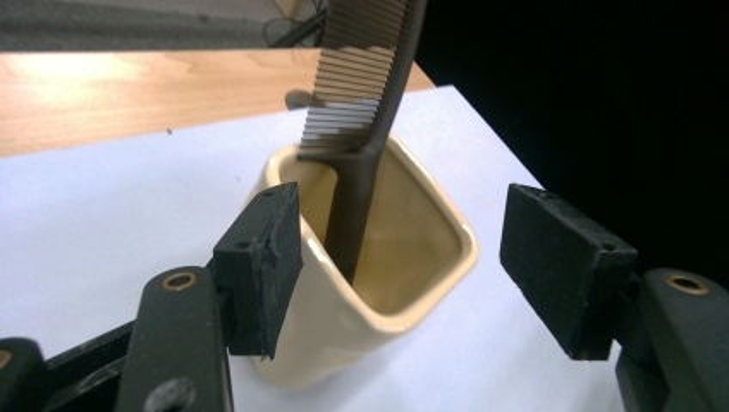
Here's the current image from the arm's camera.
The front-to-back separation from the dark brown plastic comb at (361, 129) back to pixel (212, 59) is 19cm.
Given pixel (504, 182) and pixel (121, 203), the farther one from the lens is pixel (504, 182).
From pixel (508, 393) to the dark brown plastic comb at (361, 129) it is 24cm.
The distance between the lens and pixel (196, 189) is 24cm.
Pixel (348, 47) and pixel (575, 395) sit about 33cm from each other.
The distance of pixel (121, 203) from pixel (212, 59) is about 19cm.
